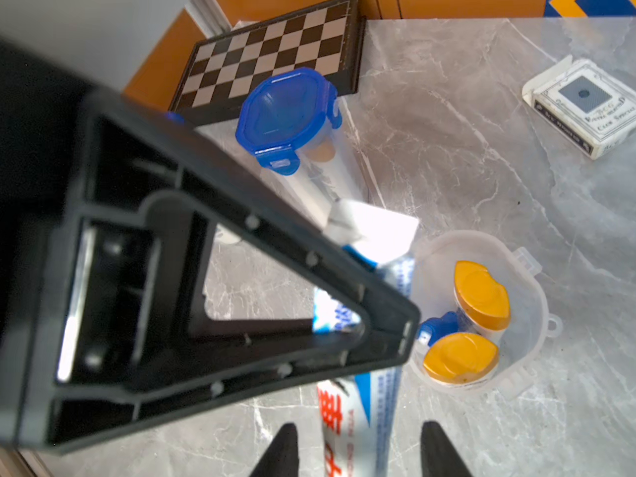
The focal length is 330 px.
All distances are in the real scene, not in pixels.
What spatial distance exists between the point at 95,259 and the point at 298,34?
1.804 feet

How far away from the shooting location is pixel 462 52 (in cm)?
42.7

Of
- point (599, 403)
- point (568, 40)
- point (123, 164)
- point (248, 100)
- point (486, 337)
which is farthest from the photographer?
point (568, 40)

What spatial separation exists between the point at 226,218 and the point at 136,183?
1.7 cm

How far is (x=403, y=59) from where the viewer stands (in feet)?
1.532

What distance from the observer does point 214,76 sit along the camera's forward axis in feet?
1.895

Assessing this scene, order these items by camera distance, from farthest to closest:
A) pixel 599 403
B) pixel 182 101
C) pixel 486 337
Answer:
pixel 182 101 → pixel 599 403 → pixel 486 337

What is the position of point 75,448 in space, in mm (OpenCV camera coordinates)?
(-47, 39, 72)

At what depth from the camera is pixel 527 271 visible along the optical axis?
0.161 m

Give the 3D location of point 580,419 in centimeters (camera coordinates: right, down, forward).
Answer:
(19.8, 12.8, 22.4)

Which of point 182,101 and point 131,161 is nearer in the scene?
point 131,161

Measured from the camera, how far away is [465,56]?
422mm

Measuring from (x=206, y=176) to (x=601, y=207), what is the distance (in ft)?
1.159

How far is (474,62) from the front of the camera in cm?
41.2

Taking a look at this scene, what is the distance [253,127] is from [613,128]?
0.332 m

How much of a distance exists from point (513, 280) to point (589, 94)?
0.266 meters

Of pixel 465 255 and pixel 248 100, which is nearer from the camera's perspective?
pixel 465 255

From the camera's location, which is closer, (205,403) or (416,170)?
(205,403)

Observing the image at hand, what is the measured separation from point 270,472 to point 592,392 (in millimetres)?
275

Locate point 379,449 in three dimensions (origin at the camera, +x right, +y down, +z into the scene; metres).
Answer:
(0.017, 0.055, 0.090)

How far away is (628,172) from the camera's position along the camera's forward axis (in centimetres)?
27.9

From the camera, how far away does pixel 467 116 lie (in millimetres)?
382

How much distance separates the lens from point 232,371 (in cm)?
7.8
